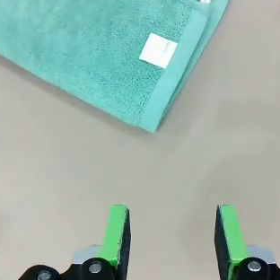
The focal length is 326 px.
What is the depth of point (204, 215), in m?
0.36
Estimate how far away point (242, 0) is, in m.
0.34
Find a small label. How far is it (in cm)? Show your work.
Position in the image: (160, 51)
Endpoints: (144, 45), (172, 56)
Apparent size = sqrt((172 - 144)**2 + (56 - 45)**2) = 30 px
True size ~ 3.2 cm
Distance from the camera = focal length * true size / apparent size = 326 * 3.2 / 30 = 34.8 cm
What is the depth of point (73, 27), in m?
0.34
